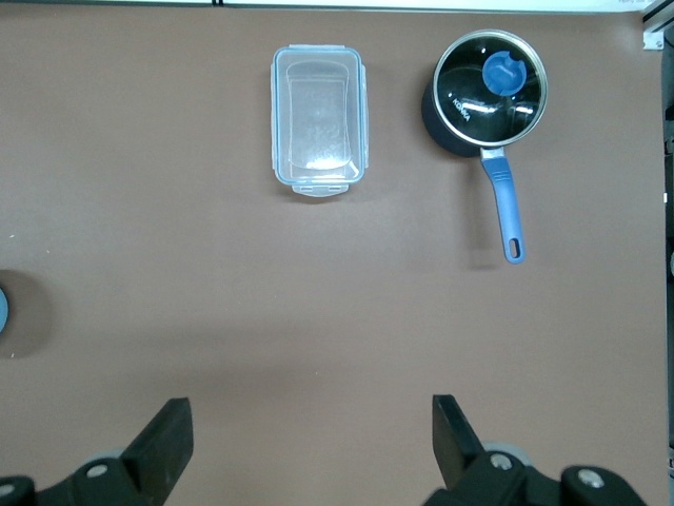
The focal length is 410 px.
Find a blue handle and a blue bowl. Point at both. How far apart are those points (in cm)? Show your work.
Blue handle: pixel (504, 73), depth ≈ 59.3 cm
Blue bowl: pixel (3, 314), depth ≈ 61.2 cm
Gap in the image plane ≈ 83.2 cm
Depth gap = 61.2 − 59.3 = 1.9 cm
Straight-line distance = √(gap in the image plane² + depth gap²) = √(83.2² + 1.9²) = 83.2 cm
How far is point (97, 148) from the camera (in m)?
0.638
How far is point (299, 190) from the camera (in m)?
0.628
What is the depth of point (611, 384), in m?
0.680
